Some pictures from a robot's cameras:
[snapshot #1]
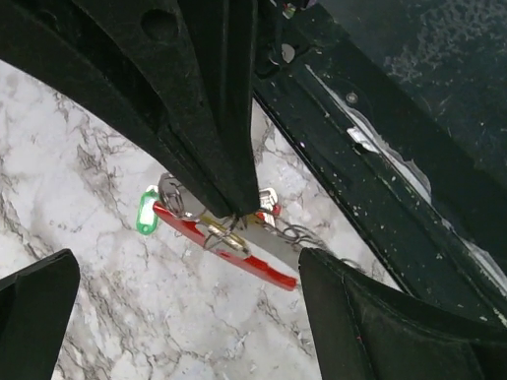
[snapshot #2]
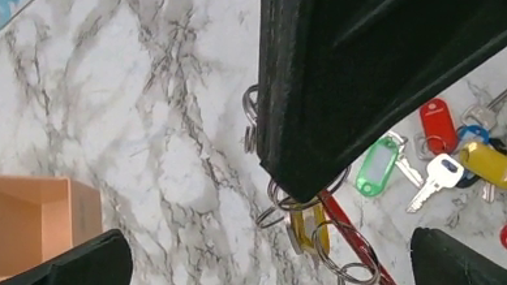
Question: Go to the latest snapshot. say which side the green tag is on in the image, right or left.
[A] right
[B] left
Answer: A

